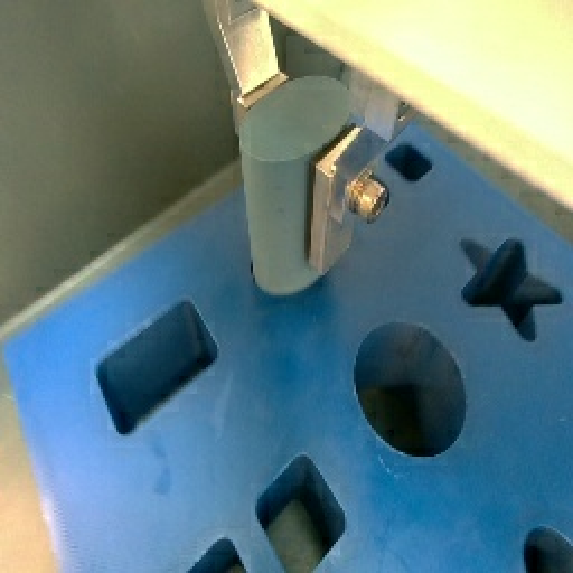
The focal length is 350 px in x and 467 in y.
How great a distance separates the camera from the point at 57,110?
0.183 metres

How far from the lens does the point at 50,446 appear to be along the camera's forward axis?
122mm

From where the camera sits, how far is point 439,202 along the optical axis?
0.182 metres

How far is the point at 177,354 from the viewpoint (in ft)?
0.548

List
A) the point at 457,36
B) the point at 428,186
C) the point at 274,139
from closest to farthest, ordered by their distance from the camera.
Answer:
the point at 457,36 → the point at 274,139 → the point at 428,186

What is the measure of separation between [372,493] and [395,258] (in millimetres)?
81

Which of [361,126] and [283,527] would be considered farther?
[283,527]

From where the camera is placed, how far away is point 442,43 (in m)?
0.066

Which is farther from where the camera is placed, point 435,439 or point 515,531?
point 435,439

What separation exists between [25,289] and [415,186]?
223 millimetres

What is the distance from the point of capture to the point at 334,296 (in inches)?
6.03

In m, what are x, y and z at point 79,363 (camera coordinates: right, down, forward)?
(-0.079, 0.023, 0.137)

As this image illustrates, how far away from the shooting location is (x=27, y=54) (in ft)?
0.554

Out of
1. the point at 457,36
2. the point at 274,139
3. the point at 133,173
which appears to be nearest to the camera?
the point at 457,36

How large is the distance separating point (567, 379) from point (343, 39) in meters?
0.134

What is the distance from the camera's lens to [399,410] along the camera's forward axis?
0.586 feet

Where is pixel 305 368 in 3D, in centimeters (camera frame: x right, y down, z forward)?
(1.0, 2.4, 13.7)

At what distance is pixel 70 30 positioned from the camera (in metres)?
0.177

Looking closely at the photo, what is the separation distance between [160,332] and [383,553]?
0.350 feet

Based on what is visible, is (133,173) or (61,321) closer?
(61,321)

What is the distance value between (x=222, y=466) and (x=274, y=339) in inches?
1.66

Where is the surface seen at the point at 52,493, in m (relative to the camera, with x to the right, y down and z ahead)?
(-0.075, 0.052, 0.115)

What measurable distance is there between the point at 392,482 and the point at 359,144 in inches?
3.37
